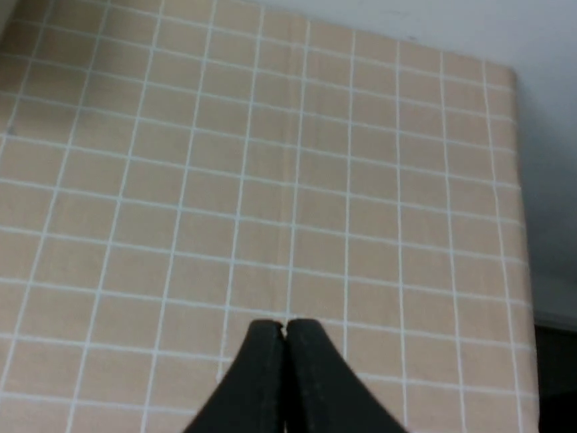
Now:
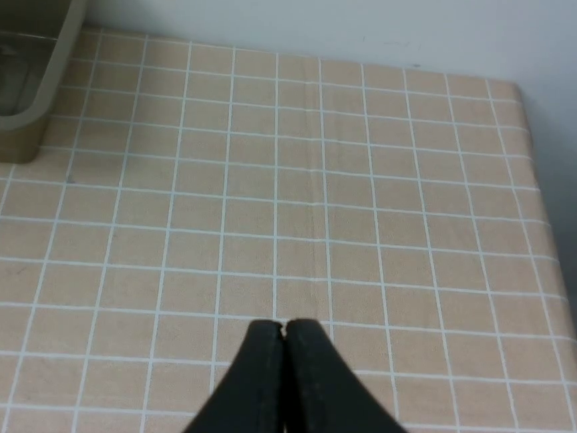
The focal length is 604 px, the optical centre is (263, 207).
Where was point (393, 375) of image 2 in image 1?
hidden
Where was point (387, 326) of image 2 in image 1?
[345, 322]
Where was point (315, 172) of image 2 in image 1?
[288, 147]
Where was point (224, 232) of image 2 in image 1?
[181, 207]
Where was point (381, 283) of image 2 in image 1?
[345, 276]
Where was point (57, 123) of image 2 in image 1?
[3, 63]
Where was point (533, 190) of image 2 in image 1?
[514, 187]
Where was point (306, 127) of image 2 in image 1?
[284, 95]
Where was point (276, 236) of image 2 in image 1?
[238, 216]
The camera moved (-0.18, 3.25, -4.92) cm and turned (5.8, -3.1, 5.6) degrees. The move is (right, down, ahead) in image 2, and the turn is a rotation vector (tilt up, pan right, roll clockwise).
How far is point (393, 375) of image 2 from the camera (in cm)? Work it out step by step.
Same point in image 1: hidden, so can't triangulate
Estimated depth ~ 48.7 cm
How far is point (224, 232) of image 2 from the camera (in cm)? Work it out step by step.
Same point in image 1: (181, 207)
Lens distortion: small
Without the rotation = (181, 207) rotated by (-5.8, 3.1, -5.6) degrees = (217, 275)
Parallax in y = 275 - 232 = 43 px
Pixels from centre = 275 - 207 = 68 px
Depth = (focal length * move down - pixels from centre * move ahead) / parallax = (604 * 3.25 - 68 * (-4.92)) / 43 = (1963 - (-334.56)) / 43 = 2297.56 / 43 = 53.4 cm
